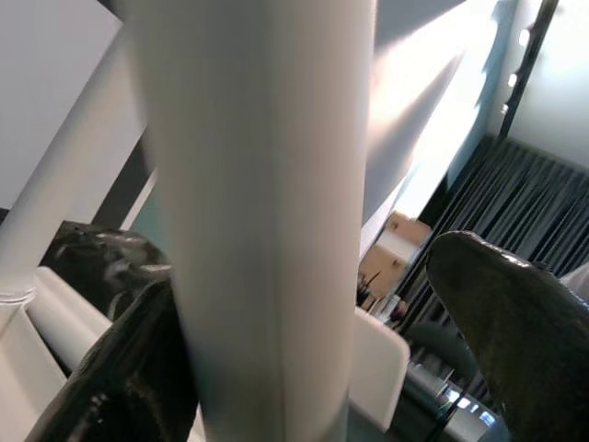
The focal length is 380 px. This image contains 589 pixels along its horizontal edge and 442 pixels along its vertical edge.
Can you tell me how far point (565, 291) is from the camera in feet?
0.212

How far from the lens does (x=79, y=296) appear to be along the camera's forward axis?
365mm

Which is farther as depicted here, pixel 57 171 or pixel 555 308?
pixel 57 171

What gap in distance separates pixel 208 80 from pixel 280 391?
51 mm

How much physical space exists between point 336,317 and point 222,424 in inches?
1.25

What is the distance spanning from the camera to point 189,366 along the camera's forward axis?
0.223 feet

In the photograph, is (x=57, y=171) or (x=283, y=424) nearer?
(x=283, y=424)

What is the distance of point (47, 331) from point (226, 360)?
317mm

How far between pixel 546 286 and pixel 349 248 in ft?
0.121

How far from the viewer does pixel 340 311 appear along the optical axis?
6.2cm

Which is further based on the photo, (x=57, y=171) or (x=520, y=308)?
(x=57, y=171)

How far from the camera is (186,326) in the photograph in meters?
0.065

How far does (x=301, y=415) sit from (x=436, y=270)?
47 mm

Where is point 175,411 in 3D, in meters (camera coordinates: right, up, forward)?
(-0.022, -0.034, 0.066)

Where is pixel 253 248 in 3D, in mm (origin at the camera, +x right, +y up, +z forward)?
(-6, -4, 53)

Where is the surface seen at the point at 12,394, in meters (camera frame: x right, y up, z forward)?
(-0.188, -0.114, 0.243)

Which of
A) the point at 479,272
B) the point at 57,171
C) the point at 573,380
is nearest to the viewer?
the point at 573,380

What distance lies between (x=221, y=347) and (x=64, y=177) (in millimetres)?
310

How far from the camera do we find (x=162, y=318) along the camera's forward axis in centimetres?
6.5

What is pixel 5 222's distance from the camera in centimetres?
30.6

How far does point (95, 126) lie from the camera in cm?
30.5

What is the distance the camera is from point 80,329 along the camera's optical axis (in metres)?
0.317

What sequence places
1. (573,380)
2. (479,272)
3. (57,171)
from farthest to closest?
(57,171) → (479,272) → (573,380)
